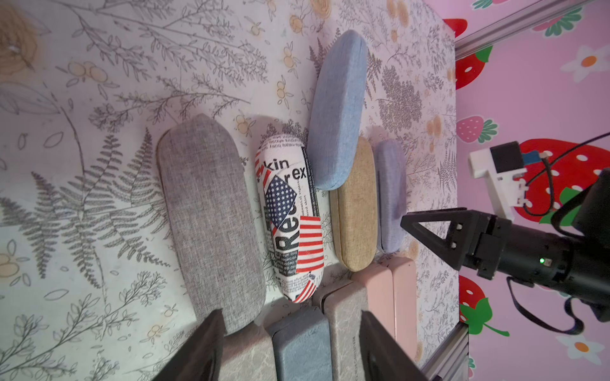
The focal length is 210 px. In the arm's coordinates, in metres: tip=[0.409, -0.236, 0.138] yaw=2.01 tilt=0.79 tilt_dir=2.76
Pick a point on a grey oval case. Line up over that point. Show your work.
Grey oval case: pixel (211, 214)
Going straight down, the gripper lands at: (230, 270)
Gap right in the picture ≈ -0.015 m
Gap up in the picture ≈ 0.040 m
Picture right, in the arm's axes = (cos(yaw), sin(yaw)) = (cos(2.01), sin(2.01)) = (-0.425, 0.905)
Picture up, in the arm's axes = (-sin(yaw), cos(yaw)) = (-0.905, -0.425)
Move = gap right × picture right + gap up × picture up = -0.015 × (-0.425, 0.905) + 0.040 × (-0.905, -0.425) = (-0.030, -0.031) m
Target = tip + move = (0.409, -0.236) + (-0.030, -0.031) = (0.379, -0.267) m
Distance to move = √((-0.030)² + (-0.031)²) = 0.043 m
Lined up to begin with (within 0.02 m)? 0.043 ≥ 0.02, so no
